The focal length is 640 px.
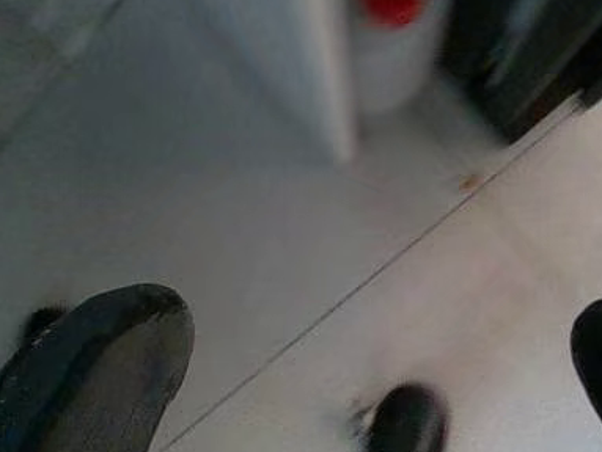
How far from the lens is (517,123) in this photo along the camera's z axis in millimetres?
552

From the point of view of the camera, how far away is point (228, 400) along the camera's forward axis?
620 millimetres

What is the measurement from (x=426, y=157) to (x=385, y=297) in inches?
5.54

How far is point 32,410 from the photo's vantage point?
6.5 cm

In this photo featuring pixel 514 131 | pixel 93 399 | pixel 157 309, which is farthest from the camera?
pixel 514 131

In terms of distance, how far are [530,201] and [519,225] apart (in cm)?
2.5

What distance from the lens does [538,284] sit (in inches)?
22.97

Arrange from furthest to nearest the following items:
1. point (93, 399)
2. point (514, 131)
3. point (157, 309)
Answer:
point (514, 131) → point (157, 309) → point (93, 399)

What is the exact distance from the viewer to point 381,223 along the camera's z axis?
61.1cm

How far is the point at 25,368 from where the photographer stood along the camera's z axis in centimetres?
7.2

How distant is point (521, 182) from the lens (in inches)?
23.38

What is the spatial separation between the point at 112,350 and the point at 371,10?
36.0 cm

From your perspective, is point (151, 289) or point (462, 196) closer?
point (151, 289)

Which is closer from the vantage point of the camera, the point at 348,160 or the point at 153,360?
the point at 153,360

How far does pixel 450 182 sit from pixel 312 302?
176 mm

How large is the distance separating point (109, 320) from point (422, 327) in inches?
21.25

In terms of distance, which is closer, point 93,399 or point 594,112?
point 93,399

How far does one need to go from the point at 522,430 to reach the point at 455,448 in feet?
0.213

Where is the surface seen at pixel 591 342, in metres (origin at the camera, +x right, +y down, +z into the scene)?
(0.047, 0.019, 0.098)

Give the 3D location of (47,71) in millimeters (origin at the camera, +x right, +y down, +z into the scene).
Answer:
(-265, -162, 681)

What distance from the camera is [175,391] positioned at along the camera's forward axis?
109mm

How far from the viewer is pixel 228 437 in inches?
24.31

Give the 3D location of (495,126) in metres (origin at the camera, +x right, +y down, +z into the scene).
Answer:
(0.186, -0.094, 0.595)
